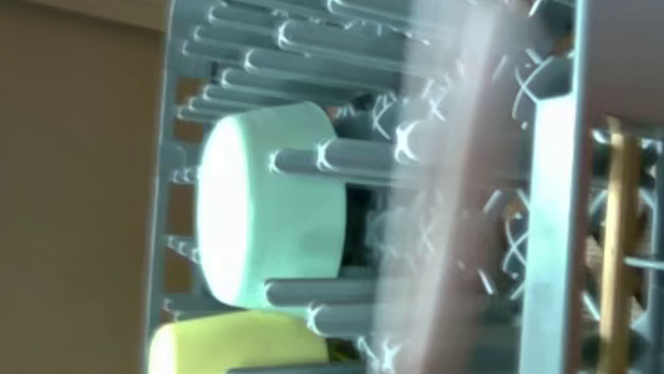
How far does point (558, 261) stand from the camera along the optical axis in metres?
0.083

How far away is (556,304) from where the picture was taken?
0.271ft

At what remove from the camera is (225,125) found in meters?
0.303

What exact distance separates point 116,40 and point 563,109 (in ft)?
2.220

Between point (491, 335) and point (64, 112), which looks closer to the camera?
point (491, 335)

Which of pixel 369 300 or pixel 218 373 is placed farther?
pixel 218 373

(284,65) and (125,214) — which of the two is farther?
(125,214)

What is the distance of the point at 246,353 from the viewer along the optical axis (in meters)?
0.305

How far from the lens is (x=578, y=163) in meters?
0.082

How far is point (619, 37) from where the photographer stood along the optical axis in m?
0.084

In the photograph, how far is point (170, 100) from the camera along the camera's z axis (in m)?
0.526

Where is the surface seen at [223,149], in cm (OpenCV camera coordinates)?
(-5.5, -1.9, 30.1)

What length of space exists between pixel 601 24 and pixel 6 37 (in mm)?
696

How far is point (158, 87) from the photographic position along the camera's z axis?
688mm

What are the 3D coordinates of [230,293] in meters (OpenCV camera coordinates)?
(-0.048, 0.051, 0.281)

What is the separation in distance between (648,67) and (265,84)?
0.242 meters

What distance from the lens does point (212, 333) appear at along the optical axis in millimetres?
310

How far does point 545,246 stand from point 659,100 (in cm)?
2.8

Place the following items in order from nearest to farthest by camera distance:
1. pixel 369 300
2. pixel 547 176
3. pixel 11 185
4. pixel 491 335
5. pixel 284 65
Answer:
pixel 547 176, pixel 491 335, pixel 369 300, pixel 284 65, pixel 11 185

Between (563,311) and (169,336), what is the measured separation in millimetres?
267

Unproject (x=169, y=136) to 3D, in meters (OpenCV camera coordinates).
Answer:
(-0.143, -0.044, 0.525)

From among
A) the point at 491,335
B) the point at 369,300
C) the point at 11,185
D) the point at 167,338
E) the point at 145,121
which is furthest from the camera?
the point at 145,121

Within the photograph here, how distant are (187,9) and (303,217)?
0.322 metres
